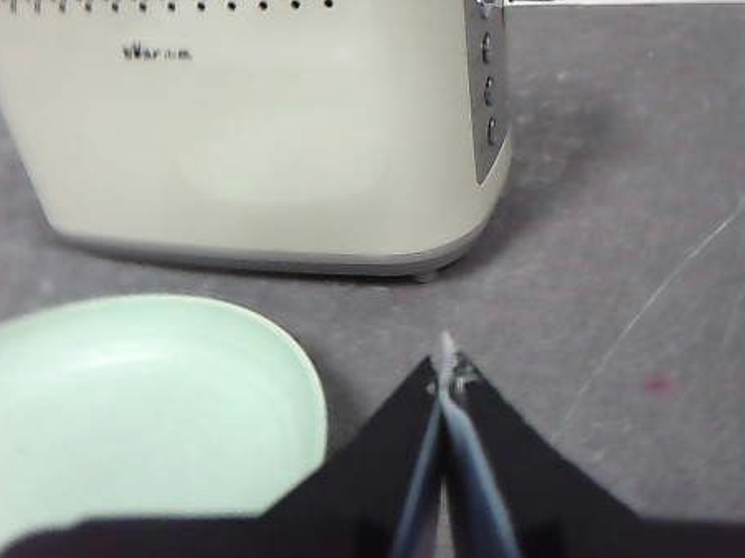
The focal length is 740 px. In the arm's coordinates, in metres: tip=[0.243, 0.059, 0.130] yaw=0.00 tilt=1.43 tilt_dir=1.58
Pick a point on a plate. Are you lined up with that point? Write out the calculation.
Plate: at (103, 406)
Where the gripper would land if lowered vertically: below the image
Gap right in the image ≈ -0.149 m
Gap up in the image ≈ 0.128 m
Image right, in the arm's axes = (cos(yaw), sin(yaw)) = (cos(0.00), sin(0.00)) = (1.000, 0.000)
Image up, in the arm's axes = (-sin(yaw), cos(yaw)) = (0.000, 1.000)
Move = gap right × image right + gap up × image up = -0.149 × (1.000, 0.000) + 0.128 × (0.000, 1.000) = (-0.149, 0.128) m
Target = tip + move = (0.243, 0.059) + (-0.149, 0.128) = (0.094, 0.187) m
Length of the move = √((-0.149)² + 0.128²) = 0.196 m
Lined up (within 0.02 m)? 0.196 ≥ 0.02, so no
